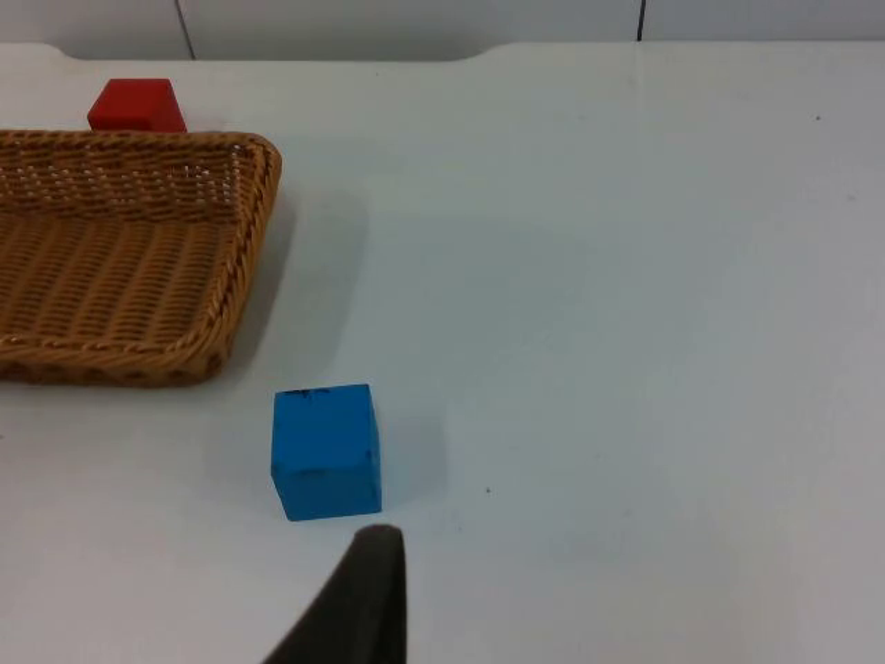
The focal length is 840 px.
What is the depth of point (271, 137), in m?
0.666
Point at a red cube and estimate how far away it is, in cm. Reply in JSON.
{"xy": [143, 104], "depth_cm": 62.1}
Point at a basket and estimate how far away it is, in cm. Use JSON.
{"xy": [133, 228], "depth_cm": 58.2}
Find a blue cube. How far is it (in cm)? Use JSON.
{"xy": [324, 457], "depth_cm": 40.1}
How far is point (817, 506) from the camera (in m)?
0.421
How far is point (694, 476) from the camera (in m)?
0.438
